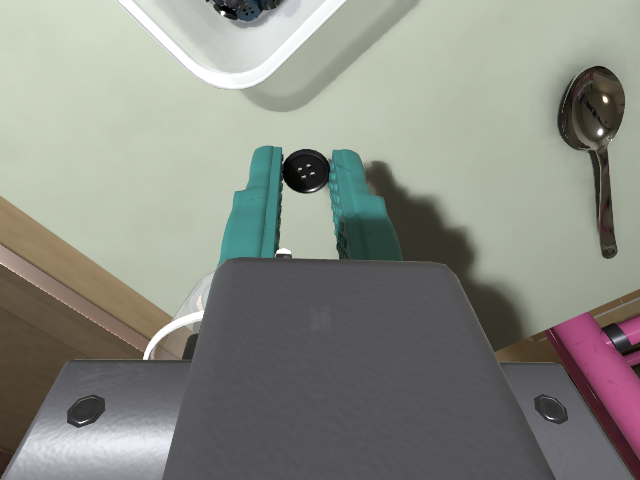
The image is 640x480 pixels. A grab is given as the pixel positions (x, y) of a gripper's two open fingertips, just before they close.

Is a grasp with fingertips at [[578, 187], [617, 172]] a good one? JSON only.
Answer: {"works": true}

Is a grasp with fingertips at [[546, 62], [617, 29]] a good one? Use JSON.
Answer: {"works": false, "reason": "misses"}

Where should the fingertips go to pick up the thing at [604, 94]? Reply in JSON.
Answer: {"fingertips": [[573, 171], [615, 155]]}

